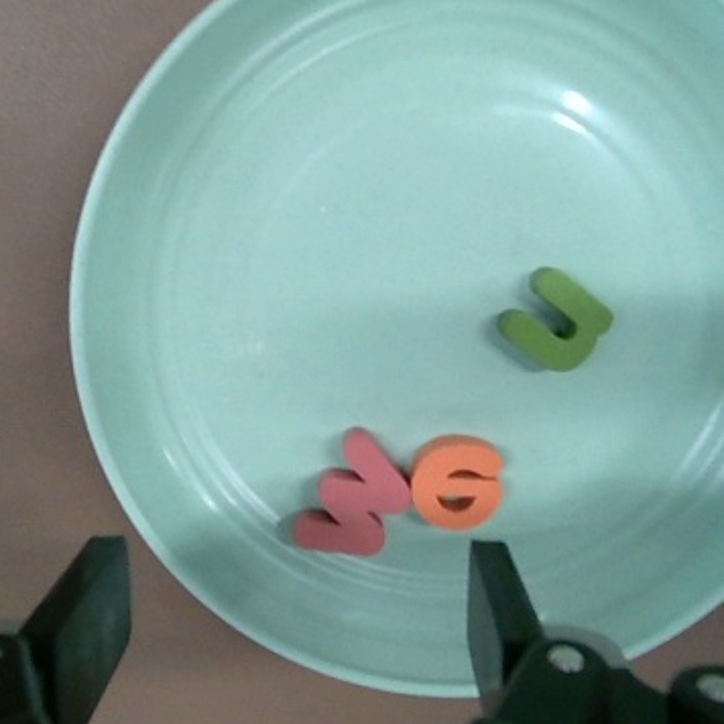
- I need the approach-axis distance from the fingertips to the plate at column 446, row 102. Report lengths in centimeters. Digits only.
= 5.3
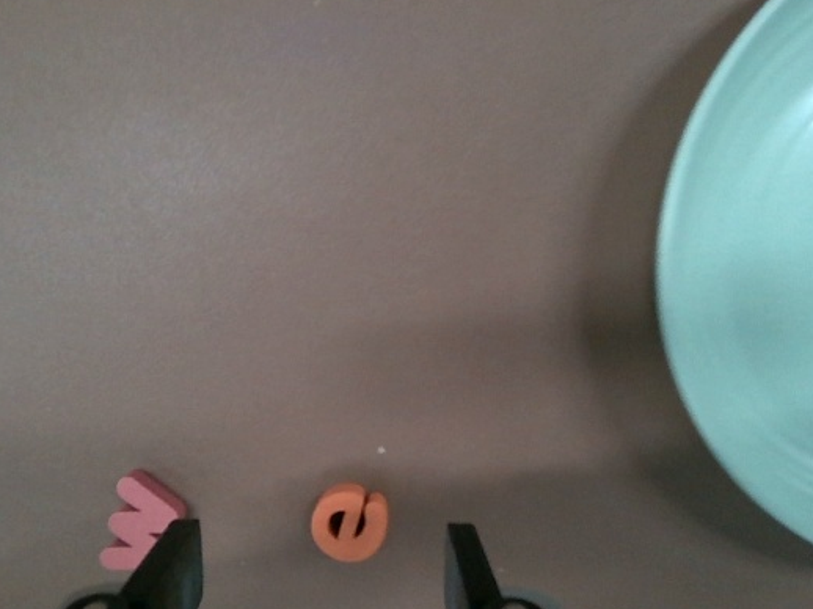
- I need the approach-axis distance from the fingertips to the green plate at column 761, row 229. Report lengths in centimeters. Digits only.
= 3.0
